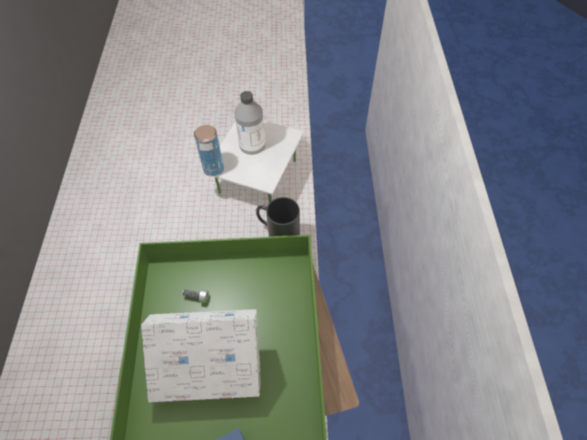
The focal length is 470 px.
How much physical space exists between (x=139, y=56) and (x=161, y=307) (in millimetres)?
930

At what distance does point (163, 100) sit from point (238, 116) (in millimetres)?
475

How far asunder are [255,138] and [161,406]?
0.639 m

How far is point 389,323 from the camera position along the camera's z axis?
192.7 cm

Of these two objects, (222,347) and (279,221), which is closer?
(222,347)

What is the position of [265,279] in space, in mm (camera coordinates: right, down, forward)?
(-67, 143, 1123)

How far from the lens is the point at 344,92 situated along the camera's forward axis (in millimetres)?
2687

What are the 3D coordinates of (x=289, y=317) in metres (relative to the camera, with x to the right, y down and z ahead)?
(-0.009, 0.223, 1.069)

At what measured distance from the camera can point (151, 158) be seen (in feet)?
4.397

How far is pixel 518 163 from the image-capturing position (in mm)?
2383

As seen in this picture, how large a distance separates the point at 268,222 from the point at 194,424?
45.7 cm

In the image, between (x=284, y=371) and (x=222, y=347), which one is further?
(x=284, y=371)

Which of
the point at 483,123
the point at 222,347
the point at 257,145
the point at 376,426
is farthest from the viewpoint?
the point at 483,123

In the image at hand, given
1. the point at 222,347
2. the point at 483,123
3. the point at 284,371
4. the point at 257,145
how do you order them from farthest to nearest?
1. the point at 483,123
2. the point at 257,145
3. the point at 284,371
4. the point at 222,347

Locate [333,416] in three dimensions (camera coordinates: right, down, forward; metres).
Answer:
(0.147, 0.725, 1.731)

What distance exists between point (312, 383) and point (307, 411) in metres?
0.056

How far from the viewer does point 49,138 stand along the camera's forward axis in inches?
48.56

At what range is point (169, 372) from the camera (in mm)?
922

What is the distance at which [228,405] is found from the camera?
0.967 metres

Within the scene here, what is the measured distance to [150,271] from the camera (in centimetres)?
113.8

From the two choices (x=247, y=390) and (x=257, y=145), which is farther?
(x=257, y=145)

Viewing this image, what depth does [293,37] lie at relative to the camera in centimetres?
163.9

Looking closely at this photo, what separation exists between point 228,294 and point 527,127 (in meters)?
2.107
